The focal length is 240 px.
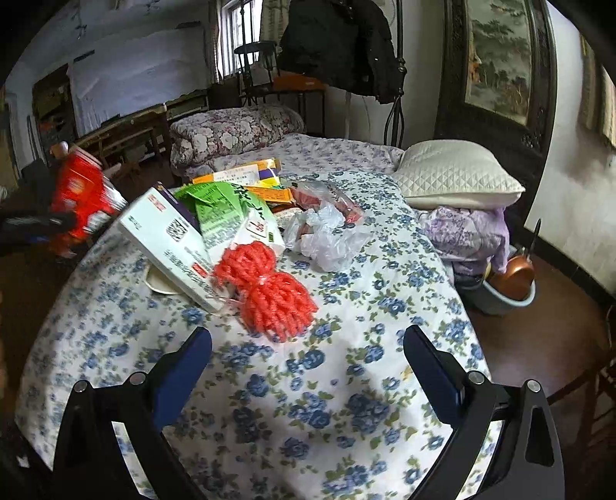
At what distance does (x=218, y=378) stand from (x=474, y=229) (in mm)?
469

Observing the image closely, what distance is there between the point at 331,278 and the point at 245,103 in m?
2.29

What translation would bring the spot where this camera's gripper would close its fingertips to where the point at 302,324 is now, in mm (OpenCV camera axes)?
(-5, 3, 20)

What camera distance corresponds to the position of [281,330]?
0.468 feet

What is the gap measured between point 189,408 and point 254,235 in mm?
134

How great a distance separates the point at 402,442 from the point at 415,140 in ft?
4.71

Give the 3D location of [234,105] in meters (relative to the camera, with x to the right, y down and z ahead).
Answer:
(-0.899, -1.892, 2.316)

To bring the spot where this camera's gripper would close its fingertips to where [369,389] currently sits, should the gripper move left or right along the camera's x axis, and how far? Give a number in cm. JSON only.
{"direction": "right", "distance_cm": 3.6}

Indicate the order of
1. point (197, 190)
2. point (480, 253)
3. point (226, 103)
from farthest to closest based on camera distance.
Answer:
1. point (226, 103)
2. point (480, 253)
3. point (197, 190)

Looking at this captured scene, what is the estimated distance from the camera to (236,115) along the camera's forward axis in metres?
1.19

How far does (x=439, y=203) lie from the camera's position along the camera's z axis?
0.46 m

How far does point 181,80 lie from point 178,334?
3466 mm

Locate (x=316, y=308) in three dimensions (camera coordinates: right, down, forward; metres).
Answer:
(0.005, 0.033, 0.167)

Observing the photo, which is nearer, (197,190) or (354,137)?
(197,190)

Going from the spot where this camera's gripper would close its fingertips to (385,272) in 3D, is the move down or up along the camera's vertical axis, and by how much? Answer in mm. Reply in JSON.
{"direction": "up", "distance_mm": 27}

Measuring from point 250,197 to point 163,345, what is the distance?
5.65 inches

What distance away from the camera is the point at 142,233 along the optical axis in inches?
5.03

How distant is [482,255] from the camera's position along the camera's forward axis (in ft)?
1.26

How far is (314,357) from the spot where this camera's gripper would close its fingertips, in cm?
3.4

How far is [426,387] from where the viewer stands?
0.263ft

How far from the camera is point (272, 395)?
0.13 meters

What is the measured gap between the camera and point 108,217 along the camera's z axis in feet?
0.53

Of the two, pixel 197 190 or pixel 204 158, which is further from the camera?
pixel 204 158

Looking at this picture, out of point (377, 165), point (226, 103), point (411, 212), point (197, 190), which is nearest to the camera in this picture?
point (197, 190)

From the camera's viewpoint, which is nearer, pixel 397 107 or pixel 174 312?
pixel 174 312

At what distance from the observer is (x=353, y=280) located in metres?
0.20

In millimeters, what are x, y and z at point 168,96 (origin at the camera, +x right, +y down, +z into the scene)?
(-1821, -2146, 2093)
